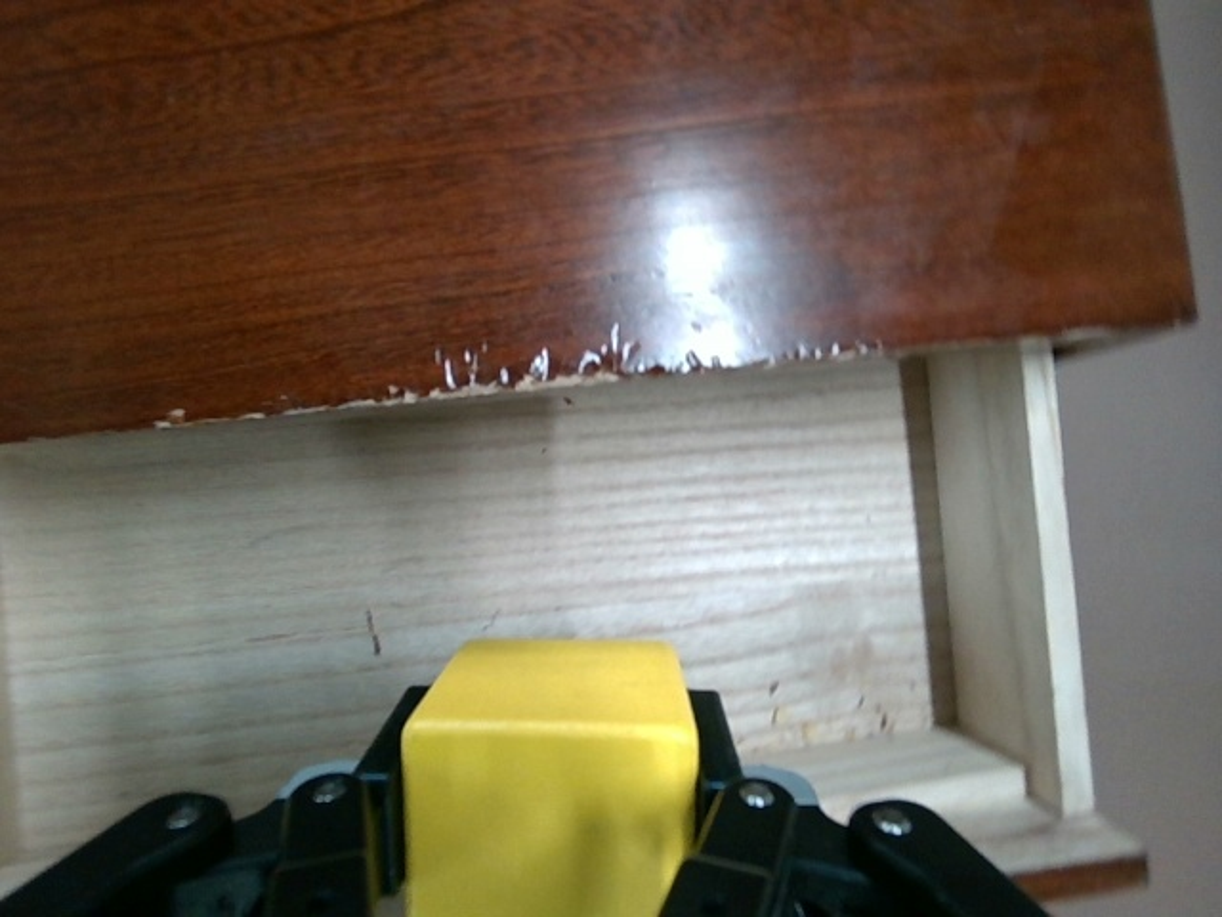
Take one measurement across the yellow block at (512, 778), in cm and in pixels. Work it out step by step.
Physical size ≈ 4.8 cm
Endpoints: (405, 778), (695, 778)
Size in pixels = 695 - 405 = 290 px
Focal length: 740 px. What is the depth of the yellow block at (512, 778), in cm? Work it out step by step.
Distance = focal length × physical size / size in pixels = 740 × 4.8 / 290 = 12.2 cm
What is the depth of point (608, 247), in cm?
16.0
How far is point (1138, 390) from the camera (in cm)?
39.9
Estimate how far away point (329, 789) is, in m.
0.114
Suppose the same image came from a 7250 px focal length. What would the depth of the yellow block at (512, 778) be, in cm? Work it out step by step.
Distance = focal length × physical size / size in pixels = 7250 × 4.8 / 290 = 120.0 cm
